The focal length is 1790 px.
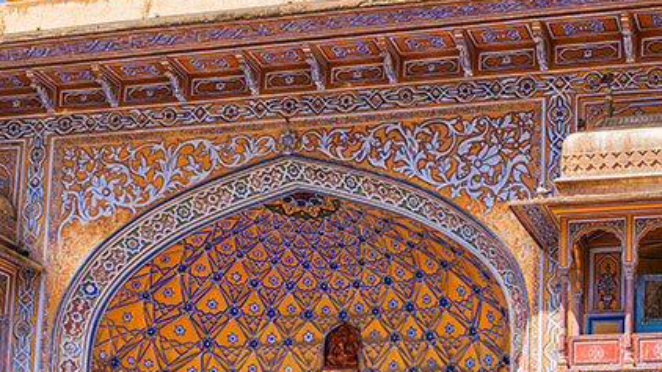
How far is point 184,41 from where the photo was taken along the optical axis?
12.5 metres

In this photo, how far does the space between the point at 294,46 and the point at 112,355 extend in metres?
2.88

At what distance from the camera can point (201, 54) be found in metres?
12.6

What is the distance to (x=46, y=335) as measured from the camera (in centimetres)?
1299

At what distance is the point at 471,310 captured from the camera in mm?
13312

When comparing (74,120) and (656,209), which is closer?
(656,209)

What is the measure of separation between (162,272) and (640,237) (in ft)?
12.3

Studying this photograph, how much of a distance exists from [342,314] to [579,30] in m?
3.07

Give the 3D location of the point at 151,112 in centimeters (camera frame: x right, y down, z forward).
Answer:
(-132, -54, 1317)

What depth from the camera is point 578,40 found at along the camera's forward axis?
40.2 ft

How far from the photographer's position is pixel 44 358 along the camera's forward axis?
42.4 feet

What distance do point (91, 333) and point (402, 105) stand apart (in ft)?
9.23

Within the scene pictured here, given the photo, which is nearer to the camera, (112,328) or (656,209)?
(656,209)

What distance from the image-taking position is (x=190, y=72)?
1299cm

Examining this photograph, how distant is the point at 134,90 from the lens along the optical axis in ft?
43.5

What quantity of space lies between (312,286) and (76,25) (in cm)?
269

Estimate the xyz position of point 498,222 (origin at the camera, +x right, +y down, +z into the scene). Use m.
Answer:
(1.13, 0.24, 12.20)

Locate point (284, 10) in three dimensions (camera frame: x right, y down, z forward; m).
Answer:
(-0.32, -1.21, 12.31)

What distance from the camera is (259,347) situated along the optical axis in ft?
45.8

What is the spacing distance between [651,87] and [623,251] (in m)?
1.31
